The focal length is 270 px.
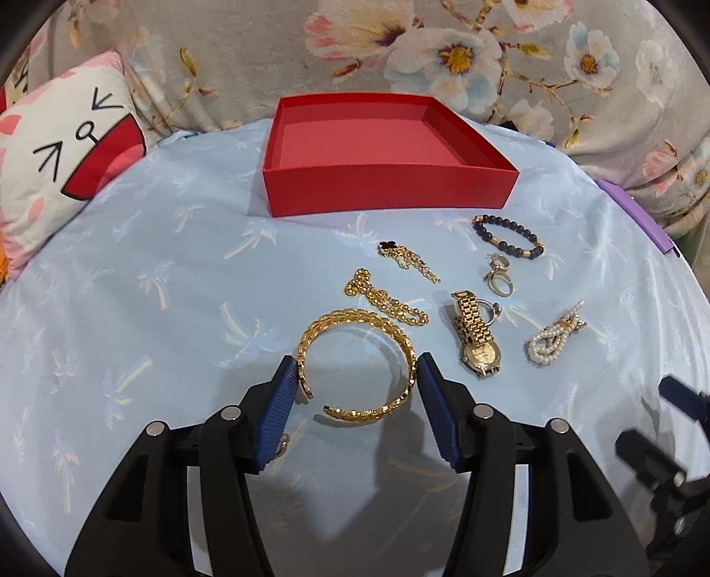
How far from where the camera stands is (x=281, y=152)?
303 mm

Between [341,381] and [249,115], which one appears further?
[249,115]

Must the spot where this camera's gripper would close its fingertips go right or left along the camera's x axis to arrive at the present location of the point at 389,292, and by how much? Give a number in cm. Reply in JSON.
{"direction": "right", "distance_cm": 2.2}

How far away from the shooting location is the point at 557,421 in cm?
6.1

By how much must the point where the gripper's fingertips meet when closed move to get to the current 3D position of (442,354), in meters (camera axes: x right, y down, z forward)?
(0.048, 0.002, 0.013)

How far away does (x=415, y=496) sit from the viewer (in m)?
0.093

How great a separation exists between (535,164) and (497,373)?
384 millimetres

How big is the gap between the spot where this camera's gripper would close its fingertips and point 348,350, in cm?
1.4

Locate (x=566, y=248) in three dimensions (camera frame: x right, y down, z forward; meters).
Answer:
(0.223, -0.043, 0.224)

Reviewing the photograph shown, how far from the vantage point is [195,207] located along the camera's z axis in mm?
239

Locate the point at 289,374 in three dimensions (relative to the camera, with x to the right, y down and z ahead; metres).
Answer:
(-0.027, 0.036, 0.108)

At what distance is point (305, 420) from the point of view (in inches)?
4.58

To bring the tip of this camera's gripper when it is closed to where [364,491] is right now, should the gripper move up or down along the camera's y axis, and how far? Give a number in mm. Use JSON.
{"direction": "down", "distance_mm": 53}

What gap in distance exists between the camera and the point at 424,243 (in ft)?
0.686

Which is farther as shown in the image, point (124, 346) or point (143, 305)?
point (143, 305)

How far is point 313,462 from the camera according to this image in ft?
0.337

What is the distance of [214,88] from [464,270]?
1.691 feet

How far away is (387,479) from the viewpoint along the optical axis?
9.9 cm

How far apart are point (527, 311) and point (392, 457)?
0.136 meters

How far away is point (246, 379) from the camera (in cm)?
12.8

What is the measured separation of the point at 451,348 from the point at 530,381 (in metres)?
0.054

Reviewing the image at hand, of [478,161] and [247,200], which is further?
[478,161]

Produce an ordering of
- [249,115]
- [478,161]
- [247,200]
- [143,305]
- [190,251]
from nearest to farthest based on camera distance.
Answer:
1. [143,305]
2. [190,251]
3. [247,200]
4. [478,161]
5. [249,115]

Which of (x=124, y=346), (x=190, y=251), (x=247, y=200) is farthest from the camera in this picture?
(x=247, y=200)

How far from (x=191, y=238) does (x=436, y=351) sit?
21.3cm

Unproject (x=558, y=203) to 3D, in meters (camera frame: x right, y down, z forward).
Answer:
(0.286, -0.120, 0.293)

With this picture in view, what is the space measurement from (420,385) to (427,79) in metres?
0.508
